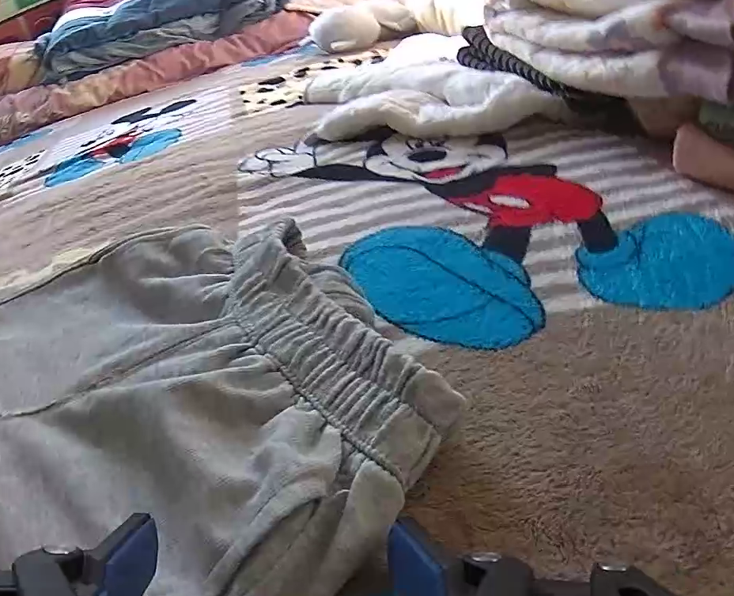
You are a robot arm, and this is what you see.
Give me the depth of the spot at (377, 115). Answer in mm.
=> 483
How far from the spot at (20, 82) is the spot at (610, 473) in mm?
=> 1460
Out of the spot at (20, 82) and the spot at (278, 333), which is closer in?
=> spot at (278, 333)
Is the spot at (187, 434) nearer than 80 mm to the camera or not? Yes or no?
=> no
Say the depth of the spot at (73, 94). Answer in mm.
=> 1129
